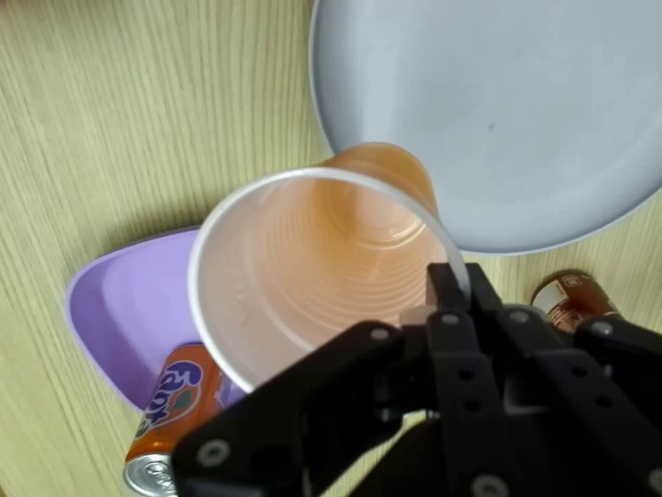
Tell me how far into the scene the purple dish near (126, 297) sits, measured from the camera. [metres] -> In camera coordinates, the purple dish near (126, 297) has a depth of 0.409 m.
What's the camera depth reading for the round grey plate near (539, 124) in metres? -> Relative to the camera, the round grey plate near (539, 124) sits at a depth of 0.324 m.
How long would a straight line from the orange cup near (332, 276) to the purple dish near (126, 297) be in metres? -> Measured point to point, the orange cup near (332, 276) and the purple dish near (126, 297) are 0.241 m apart.
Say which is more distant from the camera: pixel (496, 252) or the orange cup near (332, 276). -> As for pixel (496, 252) and the orange cup near (332, 276), the farther away is pixel (496, 252).
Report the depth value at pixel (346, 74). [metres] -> Seen from the camera, pixel (346, 74) lies at a depth of 0.309 m.
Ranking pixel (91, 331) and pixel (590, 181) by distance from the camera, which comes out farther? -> Of the pair pixel (91, 331) and pixel (590, 181), the one farther out is pixel (91, 331).
